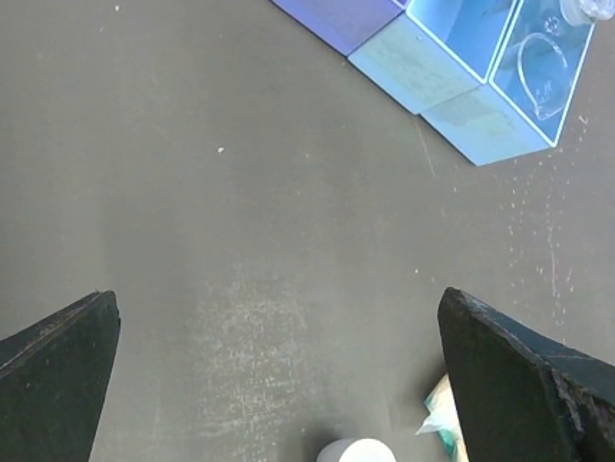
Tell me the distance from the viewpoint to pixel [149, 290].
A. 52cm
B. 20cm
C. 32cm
C.
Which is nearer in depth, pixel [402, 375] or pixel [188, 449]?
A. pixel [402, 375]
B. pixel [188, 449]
B.
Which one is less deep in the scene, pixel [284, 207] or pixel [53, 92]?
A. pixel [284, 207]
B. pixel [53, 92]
B.
